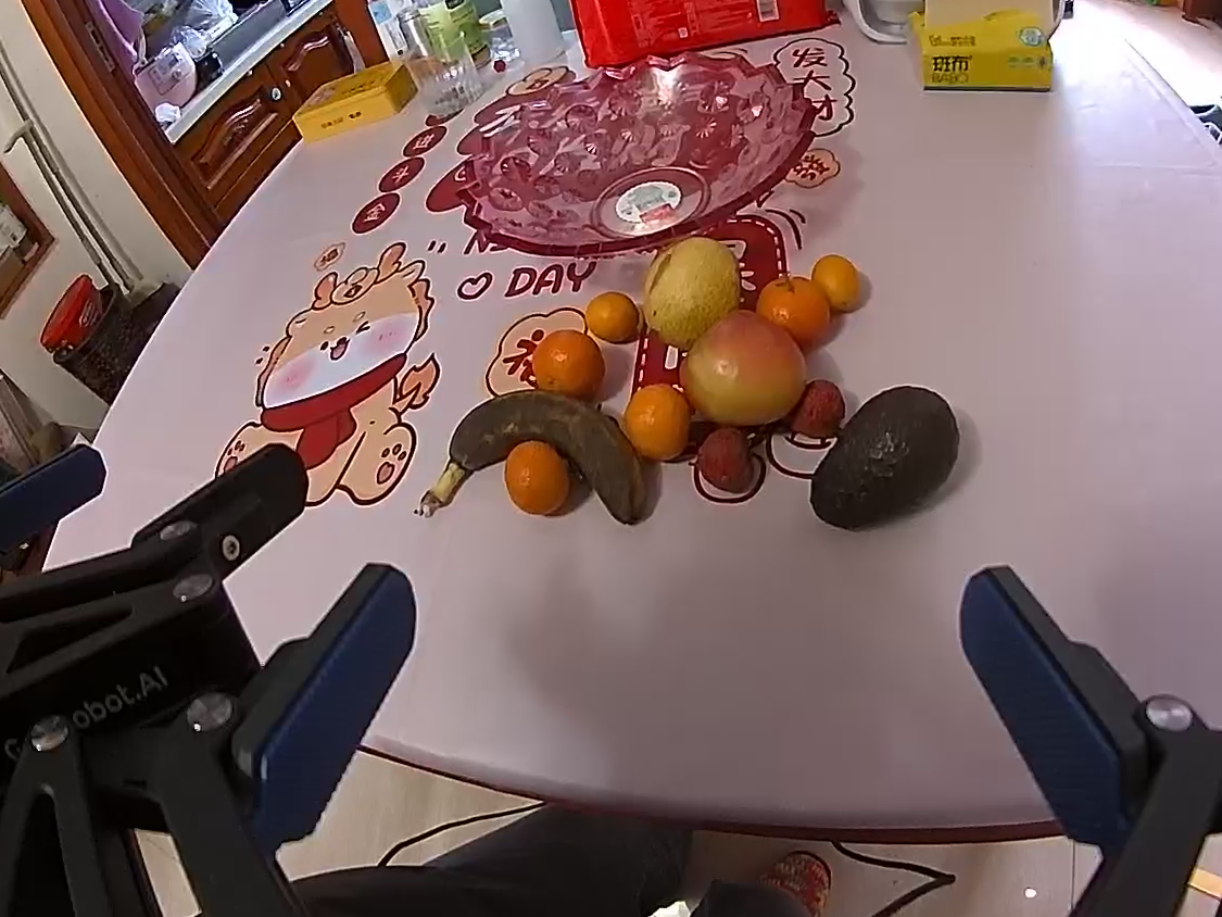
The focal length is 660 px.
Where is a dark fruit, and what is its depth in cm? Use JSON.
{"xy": [893, 452], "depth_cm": 30.0}
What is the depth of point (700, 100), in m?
0.556
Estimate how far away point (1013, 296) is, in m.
0.403
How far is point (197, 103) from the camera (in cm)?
123.7
